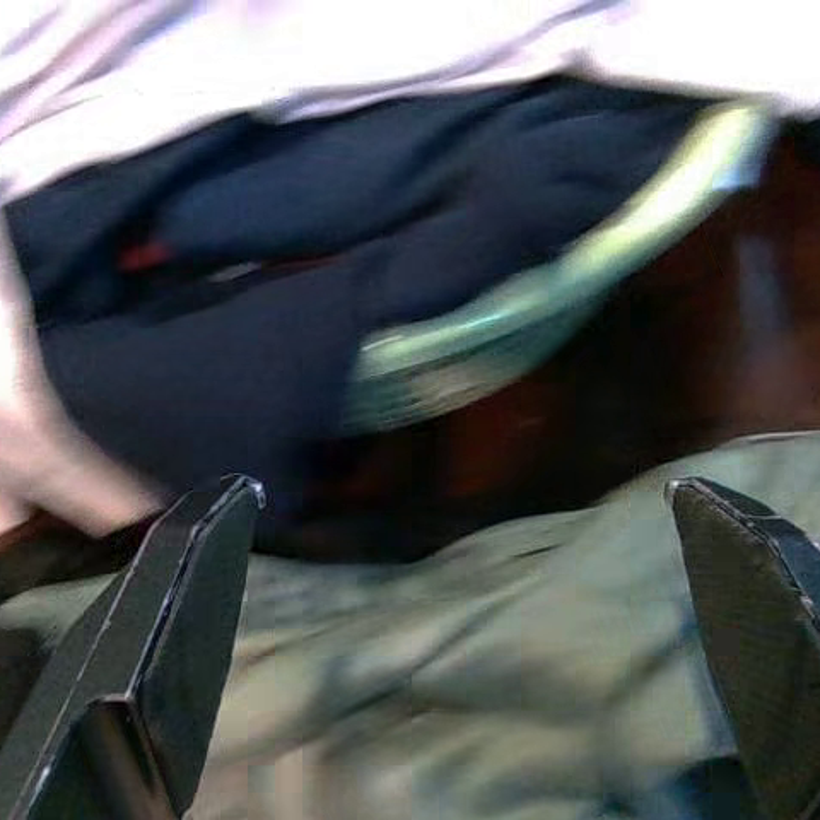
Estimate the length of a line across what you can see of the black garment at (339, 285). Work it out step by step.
Physical size ~ 15.5 cm
Edges: (57, 388), (652, 173)
Size in pixels = sqrt((652 - 57)**2 + (388 - 173)**2) = 633 px
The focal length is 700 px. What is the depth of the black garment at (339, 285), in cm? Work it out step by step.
Depth = focal length * physical size / size in pixels = 700 * 15.5 / 633 = 17.1 cm
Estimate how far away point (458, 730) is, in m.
0.143
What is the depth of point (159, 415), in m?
0.167
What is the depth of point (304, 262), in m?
0.176
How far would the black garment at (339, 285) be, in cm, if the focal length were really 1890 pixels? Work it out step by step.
Depth = focal length * physical size / size in pixels = 1890 * 15.5 / 633 = 46.3 cm
